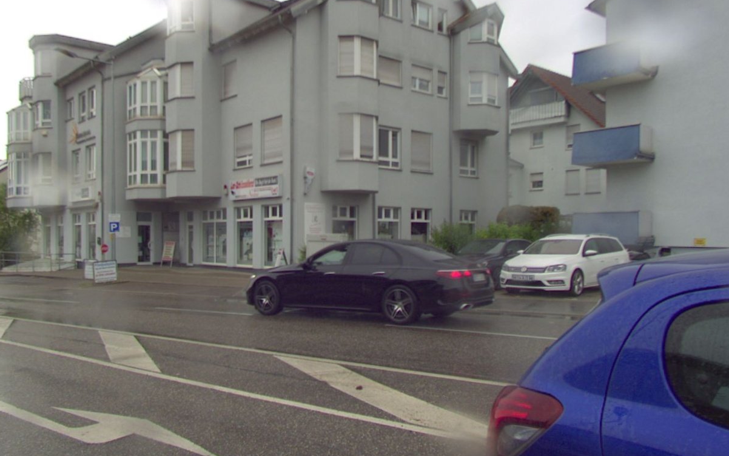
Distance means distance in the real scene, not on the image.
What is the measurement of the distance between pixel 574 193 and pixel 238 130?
23.6m

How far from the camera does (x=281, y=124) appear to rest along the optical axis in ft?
74.3

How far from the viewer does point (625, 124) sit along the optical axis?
70.4 feet

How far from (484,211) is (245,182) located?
12.1 meters

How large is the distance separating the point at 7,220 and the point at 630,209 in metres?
36.4

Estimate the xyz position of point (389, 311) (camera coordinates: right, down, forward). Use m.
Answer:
(0.40, 1.39, 10.40)

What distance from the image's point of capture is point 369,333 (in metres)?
9.46

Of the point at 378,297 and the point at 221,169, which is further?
the point at 221,169

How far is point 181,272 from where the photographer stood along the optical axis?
2609 cm

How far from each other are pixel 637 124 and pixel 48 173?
2769 centimetres

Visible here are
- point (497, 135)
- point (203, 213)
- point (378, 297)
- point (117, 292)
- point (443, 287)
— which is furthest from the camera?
point (497, 135)

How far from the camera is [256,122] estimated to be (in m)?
23.7

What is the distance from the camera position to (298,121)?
72.1 feet

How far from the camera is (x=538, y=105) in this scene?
40.7m

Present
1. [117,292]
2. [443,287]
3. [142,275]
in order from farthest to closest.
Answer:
[142,275] > [117,292] > [443,287]

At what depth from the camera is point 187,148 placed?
24979 millimetres

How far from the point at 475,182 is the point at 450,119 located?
324 cm

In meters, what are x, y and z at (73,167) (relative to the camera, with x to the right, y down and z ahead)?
(-15.42, -3.11, 30.56)

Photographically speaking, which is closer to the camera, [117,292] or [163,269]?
[117,292]

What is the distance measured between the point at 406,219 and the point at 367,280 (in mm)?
15296

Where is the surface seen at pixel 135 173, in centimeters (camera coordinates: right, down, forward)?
(-1087, -254, 2771)

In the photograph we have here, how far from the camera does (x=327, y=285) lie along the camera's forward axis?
1101 cm

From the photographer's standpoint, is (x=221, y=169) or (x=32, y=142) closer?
(x=221, y=169)
